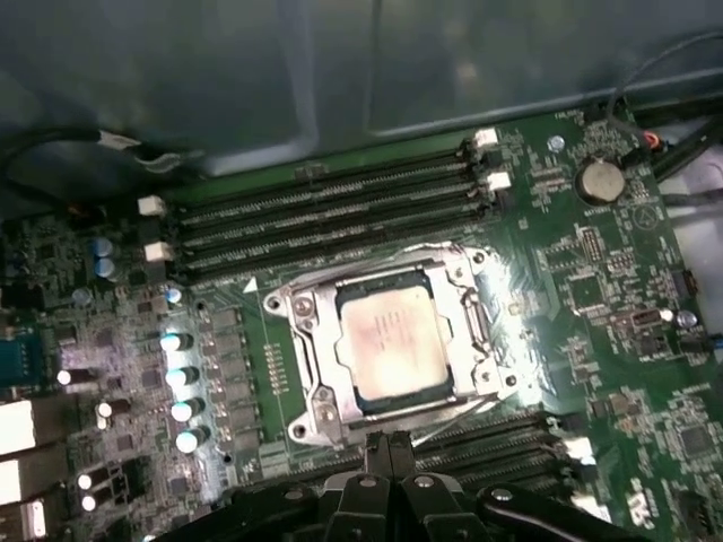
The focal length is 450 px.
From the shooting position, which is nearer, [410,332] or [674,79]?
[410,332]

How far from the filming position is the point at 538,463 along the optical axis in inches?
7.37

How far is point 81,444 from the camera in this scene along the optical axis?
0.610 ft

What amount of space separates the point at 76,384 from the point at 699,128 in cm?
32.4

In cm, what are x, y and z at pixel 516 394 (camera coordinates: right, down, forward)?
(6.9, 5.2, 19.5)

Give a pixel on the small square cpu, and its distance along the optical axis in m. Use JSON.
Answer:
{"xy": [390, 338], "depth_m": 0.190}

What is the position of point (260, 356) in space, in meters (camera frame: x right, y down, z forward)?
(-0.043, 0.035, 0.194)

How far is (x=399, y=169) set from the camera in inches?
8.10

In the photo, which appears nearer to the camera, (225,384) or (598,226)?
(225,384)

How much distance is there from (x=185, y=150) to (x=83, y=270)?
0.072 metres

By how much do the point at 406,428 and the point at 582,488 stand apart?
0.073 m

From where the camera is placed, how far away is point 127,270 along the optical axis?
198 mm

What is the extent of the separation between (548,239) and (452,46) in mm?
100

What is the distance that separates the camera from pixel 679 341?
203mm

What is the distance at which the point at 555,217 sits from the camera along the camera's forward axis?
0.210 meters

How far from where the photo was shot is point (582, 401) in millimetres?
197

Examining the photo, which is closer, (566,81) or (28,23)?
(28,23)

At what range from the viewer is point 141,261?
19.9 centimetres

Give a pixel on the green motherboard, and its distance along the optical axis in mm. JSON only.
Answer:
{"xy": [565, 293], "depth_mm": 204}
